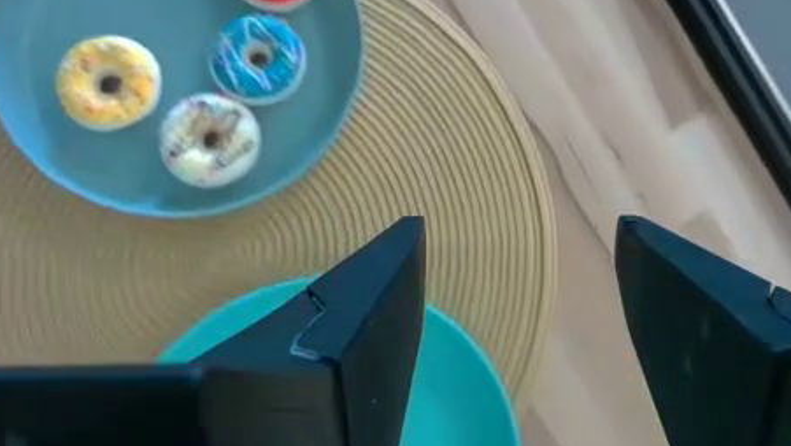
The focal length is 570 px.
Not the length, the width: how wide is the blue-iced donut, in centimetres? Tell me briefly. Measured across, the blue-iced donut comes to 4.6 centimetres.
